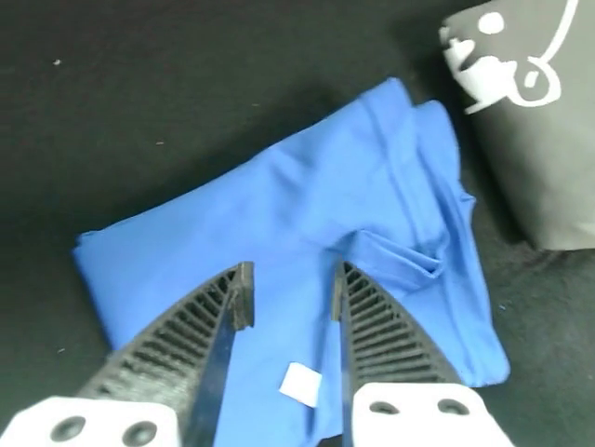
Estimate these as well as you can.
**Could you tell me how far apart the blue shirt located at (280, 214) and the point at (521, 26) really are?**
Approximately 166 mm

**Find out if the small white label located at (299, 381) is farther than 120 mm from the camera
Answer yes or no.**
Yes

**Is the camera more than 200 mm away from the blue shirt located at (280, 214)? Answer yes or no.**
Yes

